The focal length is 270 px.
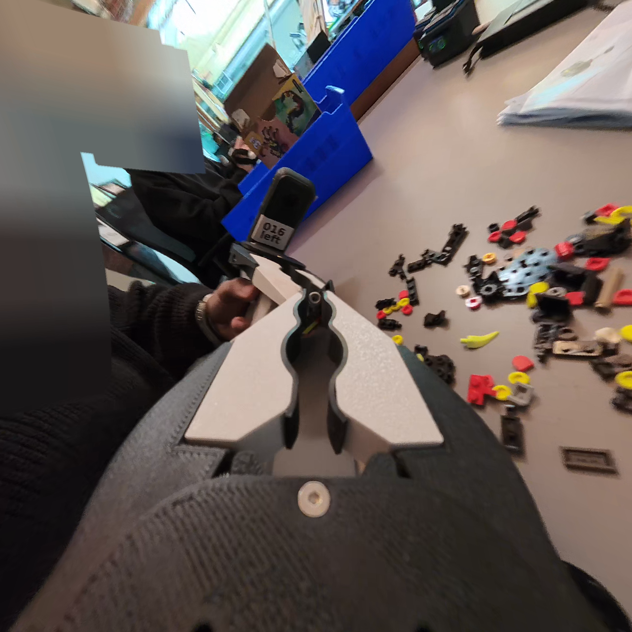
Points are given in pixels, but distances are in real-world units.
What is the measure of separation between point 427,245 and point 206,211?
0.909 m

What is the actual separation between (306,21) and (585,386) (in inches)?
56.57

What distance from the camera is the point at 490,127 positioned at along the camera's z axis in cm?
27.6

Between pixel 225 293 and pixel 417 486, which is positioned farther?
pixel 225 293

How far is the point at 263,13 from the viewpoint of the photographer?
4281mm

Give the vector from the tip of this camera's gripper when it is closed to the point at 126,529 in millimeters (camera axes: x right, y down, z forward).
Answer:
(-35, 54, -103)

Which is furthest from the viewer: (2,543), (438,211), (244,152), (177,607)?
(244,152)

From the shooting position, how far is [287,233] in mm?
298

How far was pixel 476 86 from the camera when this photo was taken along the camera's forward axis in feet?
1.125

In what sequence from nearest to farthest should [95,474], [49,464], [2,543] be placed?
1. [2,543]
2. [49,464]
3. [95,474]

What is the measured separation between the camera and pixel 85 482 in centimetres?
18.6

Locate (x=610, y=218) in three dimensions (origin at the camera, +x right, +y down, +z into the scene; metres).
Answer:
(0.170, -0.057, 0.154)

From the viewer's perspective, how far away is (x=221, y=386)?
7.8 centimetres

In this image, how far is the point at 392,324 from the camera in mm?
218

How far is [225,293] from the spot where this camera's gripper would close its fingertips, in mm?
150

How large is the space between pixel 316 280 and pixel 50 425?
221 mm

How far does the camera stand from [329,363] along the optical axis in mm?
250

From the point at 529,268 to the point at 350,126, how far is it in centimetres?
35.9

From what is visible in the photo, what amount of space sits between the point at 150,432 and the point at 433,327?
183mm

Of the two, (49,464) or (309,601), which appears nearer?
(309,601)

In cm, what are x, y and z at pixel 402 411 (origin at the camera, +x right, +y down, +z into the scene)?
(2.3, 2.6, 7.1)

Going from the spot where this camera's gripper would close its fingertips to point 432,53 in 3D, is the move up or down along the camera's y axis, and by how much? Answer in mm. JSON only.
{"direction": "up", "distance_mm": 439}

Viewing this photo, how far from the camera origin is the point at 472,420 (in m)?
0.069

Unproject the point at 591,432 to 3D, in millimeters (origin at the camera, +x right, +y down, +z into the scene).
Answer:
(120, 51, 116)

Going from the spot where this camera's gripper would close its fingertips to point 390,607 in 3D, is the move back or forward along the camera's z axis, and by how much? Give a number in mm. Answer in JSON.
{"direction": "back", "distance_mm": 114}

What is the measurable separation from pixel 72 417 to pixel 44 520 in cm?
6.3

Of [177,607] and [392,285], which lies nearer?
[177,607]
